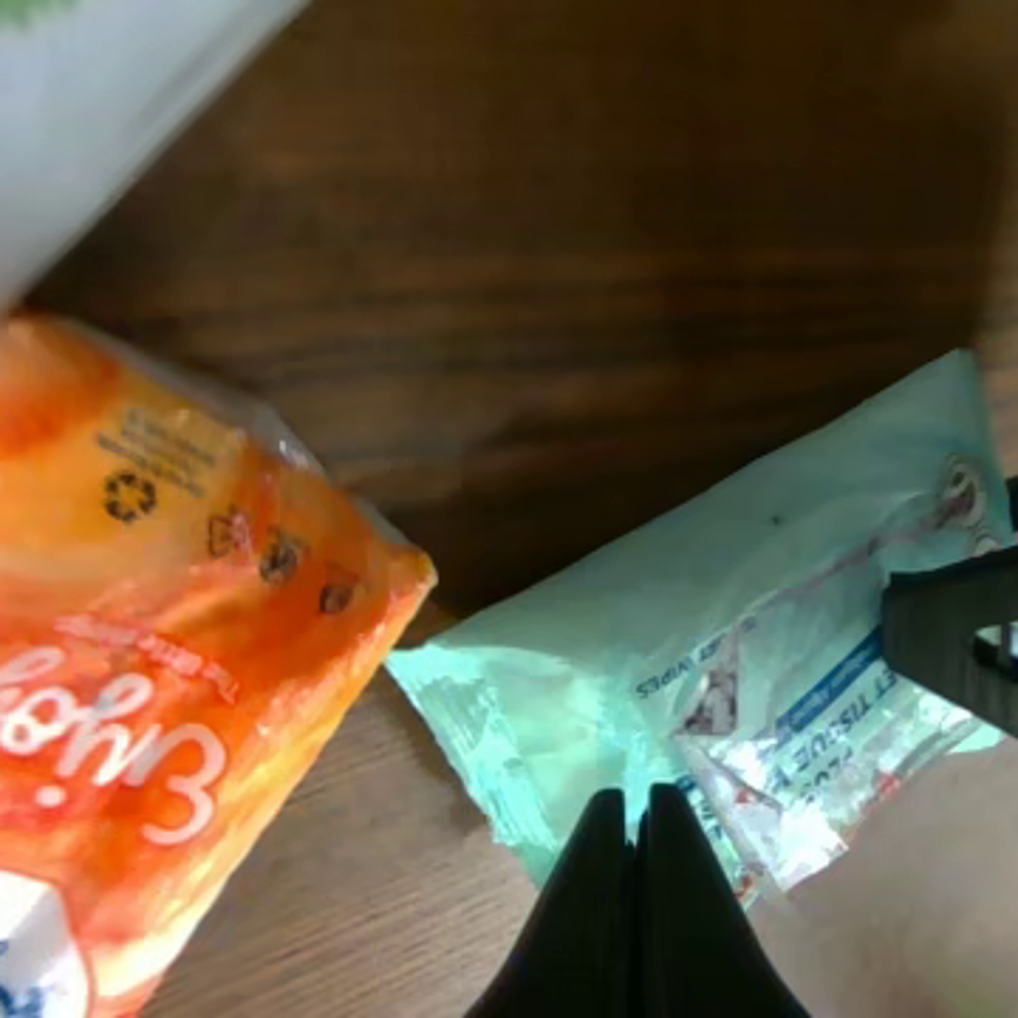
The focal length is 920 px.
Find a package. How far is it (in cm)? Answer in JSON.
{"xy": [682, 665], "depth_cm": 13.4}
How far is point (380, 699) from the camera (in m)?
0.14
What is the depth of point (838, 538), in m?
0.15
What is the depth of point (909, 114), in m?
0.17
